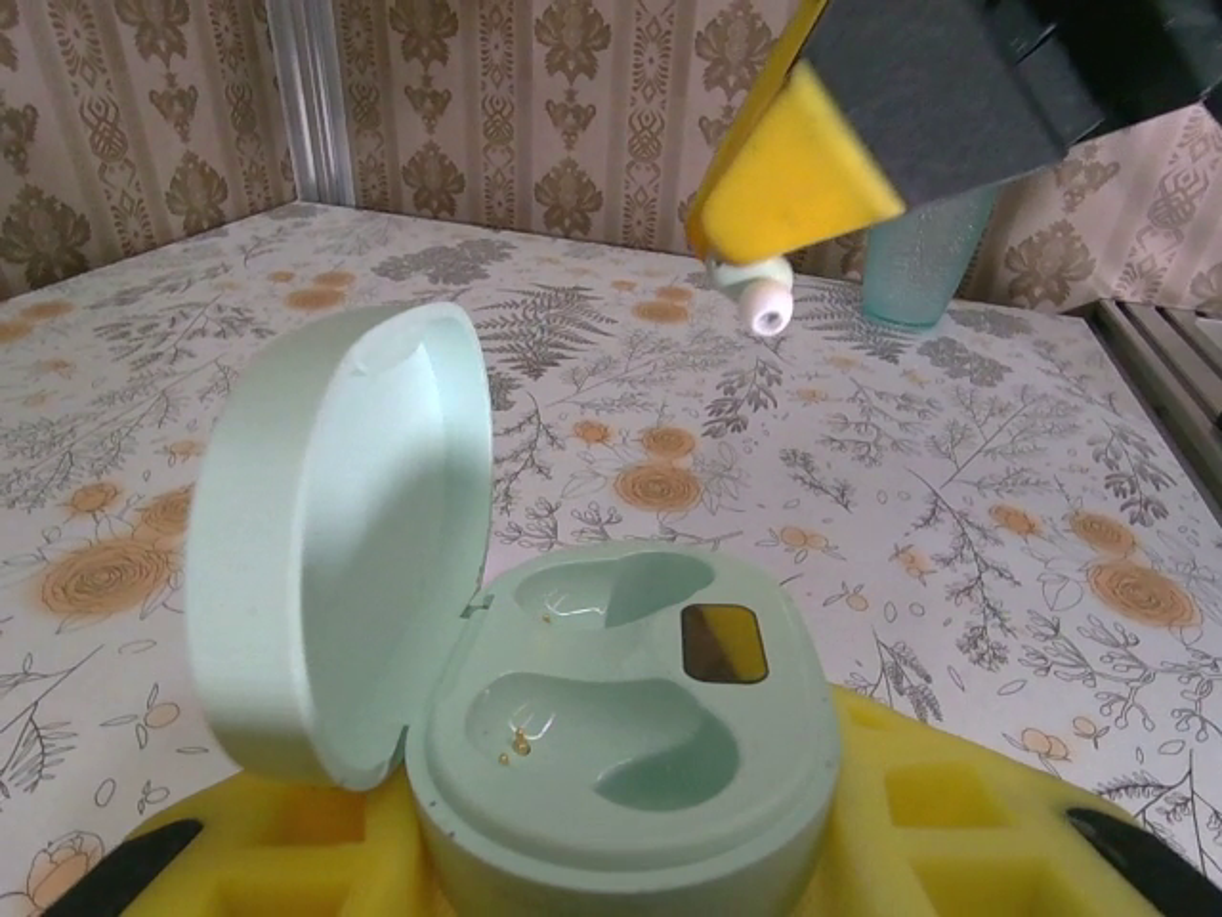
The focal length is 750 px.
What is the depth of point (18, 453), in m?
0.333
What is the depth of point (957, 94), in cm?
13.7
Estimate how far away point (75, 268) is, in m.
0.535
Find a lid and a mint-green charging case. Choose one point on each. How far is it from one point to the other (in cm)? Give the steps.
Lid: pixel (340, 507), depth ≈ 7.6 cm
Mint-green charging case: pixel (596, 772), depth ≈ 6.7 cm
Gap across the image ≈ 3.5 cm
Depth gap = 7.6 - 6.7 = 0.9 cm
Distance = √(gap across the image² + depth gap²) = √(3.5² + 0.9²) = 3.6 cm
